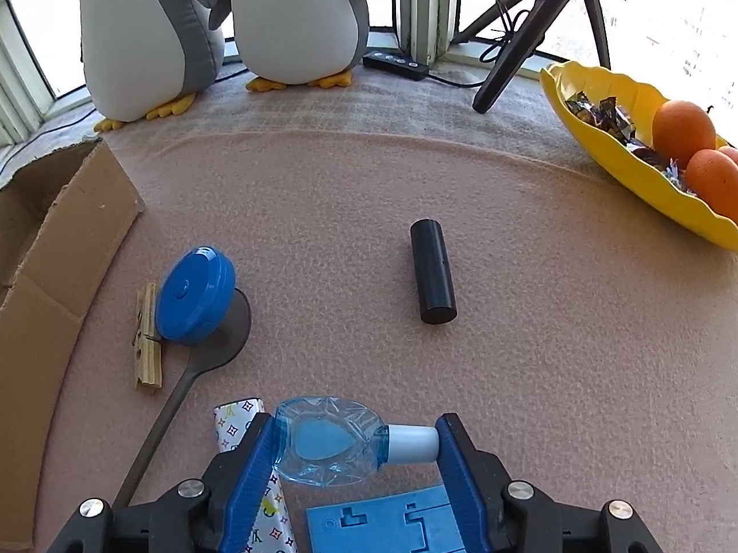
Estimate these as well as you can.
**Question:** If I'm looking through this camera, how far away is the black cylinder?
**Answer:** ~16.0 cm.

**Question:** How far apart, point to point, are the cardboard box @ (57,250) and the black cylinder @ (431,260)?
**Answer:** ~19.8 cm.

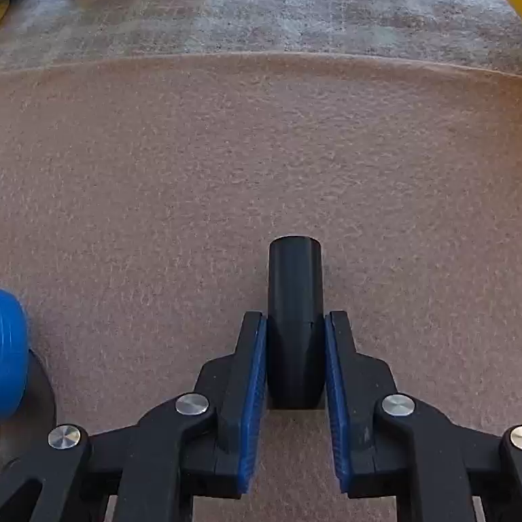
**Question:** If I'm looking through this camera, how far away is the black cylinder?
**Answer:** ~11.2 cm.

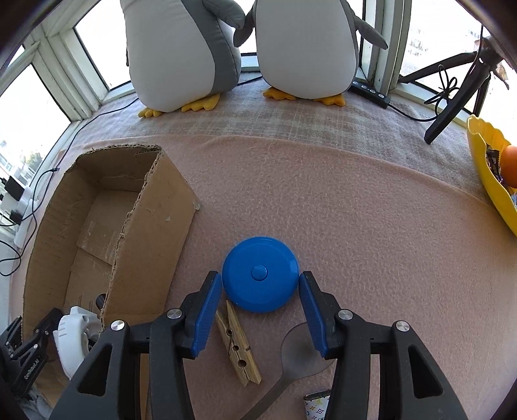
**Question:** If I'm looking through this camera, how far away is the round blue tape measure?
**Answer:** ~11.7 cm.

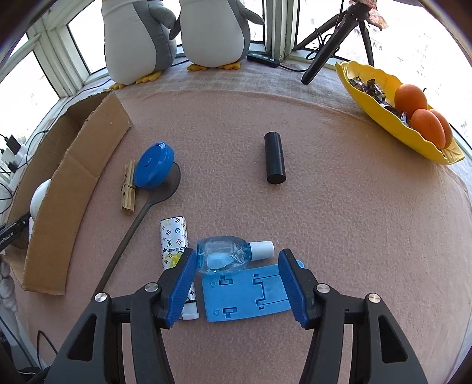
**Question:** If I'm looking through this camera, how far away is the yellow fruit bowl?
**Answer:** ~19.4 cm.

